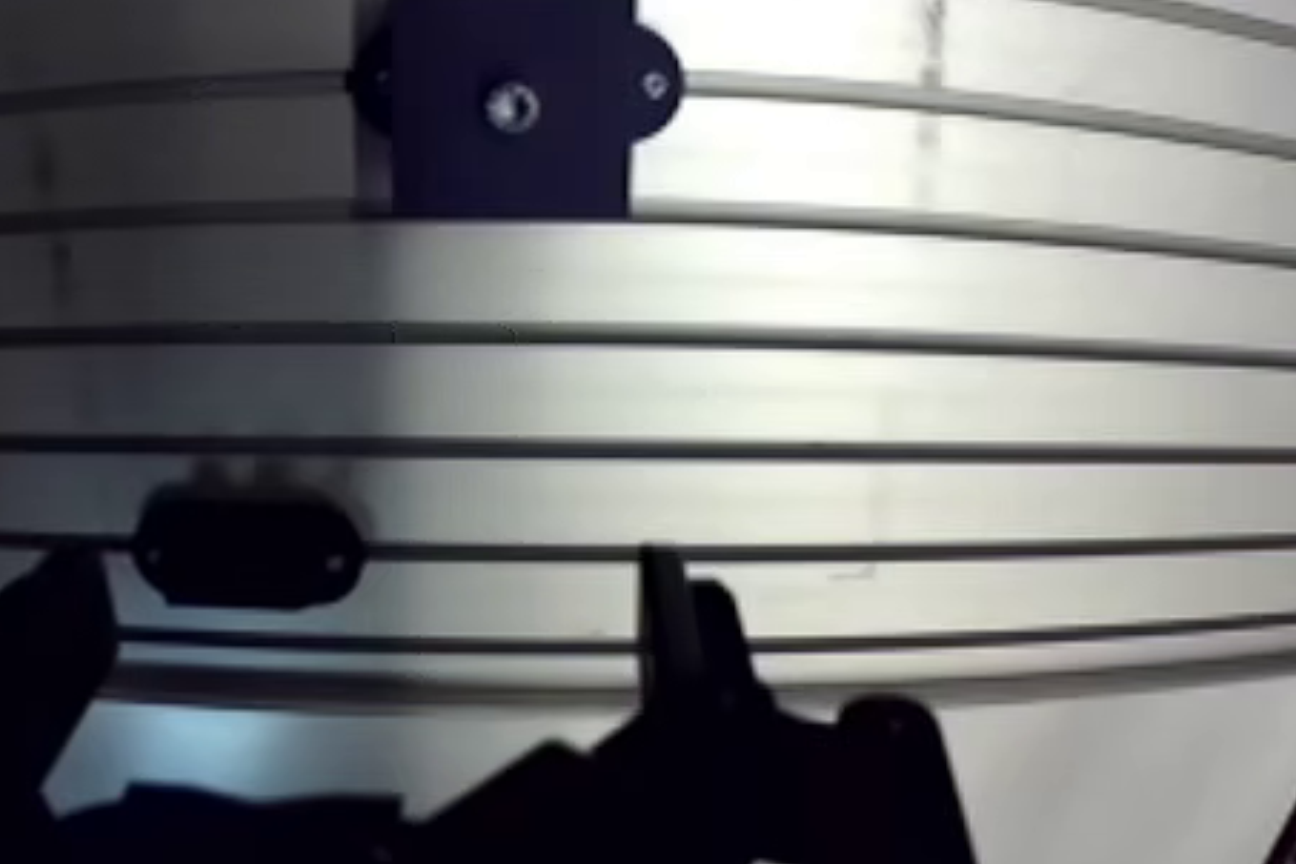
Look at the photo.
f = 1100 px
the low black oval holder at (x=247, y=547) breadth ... 0.05 metres
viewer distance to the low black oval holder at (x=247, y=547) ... 0.45 metres
